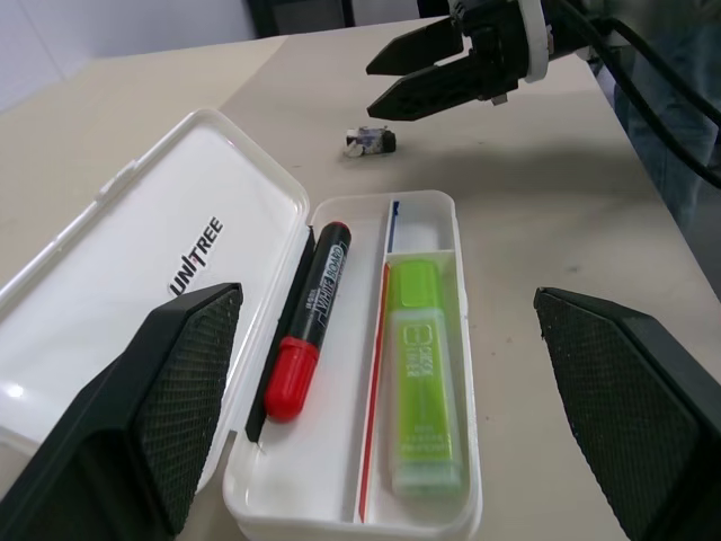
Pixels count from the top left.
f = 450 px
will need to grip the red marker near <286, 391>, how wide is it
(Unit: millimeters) 16
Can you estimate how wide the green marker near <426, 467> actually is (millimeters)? 23
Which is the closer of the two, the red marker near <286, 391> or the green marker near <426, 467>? green marker
